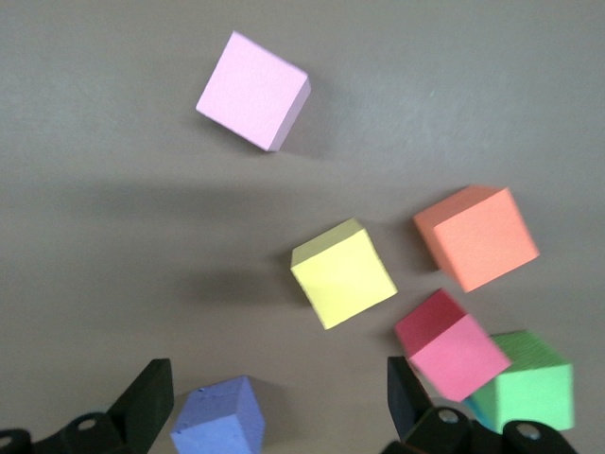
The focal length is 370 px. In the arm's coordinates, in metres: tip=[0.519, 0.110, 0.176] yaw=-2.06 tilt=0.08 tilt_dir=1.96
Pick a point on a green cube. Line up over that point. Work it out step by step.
Green cube: at (525, 383)
Where the gripper would land: (297, 276)
Offset right in the picture ≈ 0.187 m
Offset up in the picture ≈ -0.095 m
Picture right, in the arm's axes = (cos(yaw), sin(yaw)) = (cos(-2.06), sin(-2.06)) = (-0.470, -0.883)
Picture up, in the arm's axes = (-sin(yaw), cos(yaw)) = (0.883, -0.470)
Move = offset right * picture right + offset up * picture up = 0.187 * (-0.470, -0.883) + (-0.095) * (0.883, -0.470) = (-0.172, -0.120) m
Goal = tip + move = (0.519, 0.110) + (-0.172, -0.120) = (0.347, -0.010) m
Length of the move = sqrt((-0.172)^2 + (-0.120)^2) = 0.210 m
Lined up to begin with (within 0.02 m)? 0.210 >= 0.02, so no
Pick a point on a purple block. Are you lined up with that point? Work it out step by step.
Purple block: at (218, 420)
Where the gripper would land: (297, 276)
Offset right in the picture ≈ -0.070 m
Offset up in the picture ≈ -0.130 m
Picture right, in the arm's axes = (cos(yaw), sin(yaw)) = (cos(-2.06), sin(-2.06)) = (-0.470, -0.883)
Picture up, in the arm's axes = (-sin(yaw), cos(yaw)) = (0.883, -0.470)
Move = offset right * picture right + offset up * picture up = -0.070 * (-0.470, -0.883) + (-0.130) * (0.883, -0.470) = (-0.082, 0.123) m
Goal = tip + move = (0.519, 0.110) + (-0.082, 0.123) = (0.437, 0.233) m
Length of the move = sqrt((-0.082)^2 + 0.123^2) = 0.148 m
Lined up (within 0.02 m)? 0.148 >= 0.02, so no
